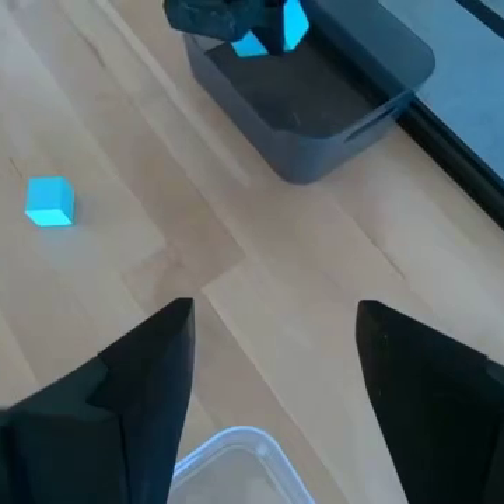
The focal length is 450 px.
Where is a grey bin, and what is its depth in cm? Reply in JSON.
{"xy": [312, 100], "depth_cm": 43.6}
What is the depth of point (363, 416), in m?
0.33
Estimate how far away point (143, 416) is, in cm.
6.9
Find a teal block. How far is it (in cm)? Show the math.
Position in the image: (49, 195)
Opposite edges: (49, 177), (49, 226)
Apparent size = 226 − 177 = 49 px
Actual size ≈ 4.0 cm
Depth = focal length × actual size ÷ apparent size = 450 × 4.0 ÷ 49 = 36.7 cm
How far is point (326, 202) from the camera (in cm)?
39.9
